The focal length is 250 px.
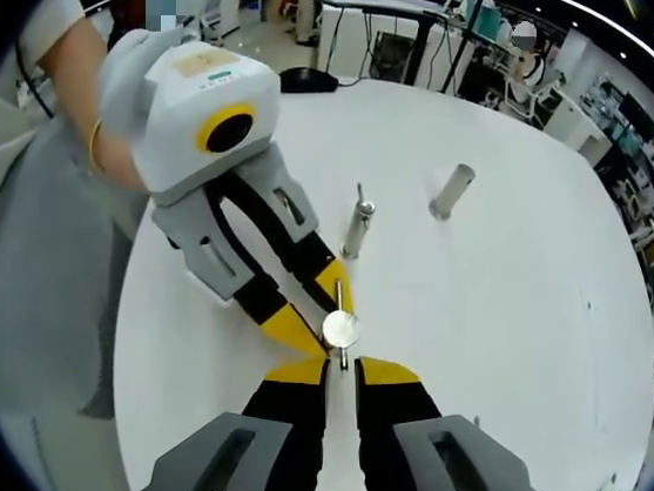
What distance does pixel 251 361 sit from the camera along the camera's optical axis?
0.17 m

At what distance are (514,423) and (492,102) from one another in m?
2.45

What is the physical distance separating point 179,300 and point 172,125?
0.16 metres

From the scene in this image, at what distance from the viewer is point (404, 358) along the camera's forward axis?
0.17 metres

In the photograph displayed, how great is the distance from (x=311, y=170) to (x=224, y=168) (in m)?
0.15

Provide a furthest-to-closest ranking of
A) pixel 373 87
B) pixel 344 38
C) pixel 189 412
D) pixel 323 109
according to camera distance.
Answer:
pixel 344 38 → pixel 373 87 → pixel 323 109 → pixel 189 412

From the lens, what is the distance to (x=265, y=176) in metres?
0.14

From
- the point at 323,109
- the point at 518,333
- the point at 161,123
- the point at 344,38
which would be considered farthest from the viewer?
the point at 344,38

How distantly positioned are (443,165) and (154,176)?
0.32 m

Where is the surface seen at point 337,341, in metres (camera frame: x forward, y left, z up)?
(0.118, -0.005, -0.048)

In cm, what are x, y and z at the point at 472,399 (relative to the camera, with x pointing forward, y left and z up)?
(15.6, -12.4, -13.3)

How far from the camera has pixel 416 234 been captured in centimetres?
23.4

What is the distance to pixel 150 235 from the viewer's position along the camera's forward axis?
8.17 inches

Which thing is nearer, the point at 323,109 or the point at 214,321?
the point at 214,321

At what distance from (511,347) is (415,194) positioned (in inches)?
7.68

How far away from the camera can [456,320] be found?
193mm

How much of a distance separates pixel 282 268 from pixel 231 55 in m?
0.16

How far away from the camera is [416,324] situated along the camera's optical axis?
18.9 centimetres

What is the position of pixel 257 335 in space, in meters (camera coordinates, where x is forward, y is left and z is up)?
(0.176, 0.053, -0.068)

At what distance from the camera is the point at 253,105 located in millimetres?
84

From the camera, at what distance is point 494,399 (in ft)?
0.51

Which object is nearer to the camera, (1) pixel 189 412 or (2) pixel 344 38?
(1) pixel 189 412

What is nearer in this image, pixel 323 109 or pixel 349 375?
pixel 349 375
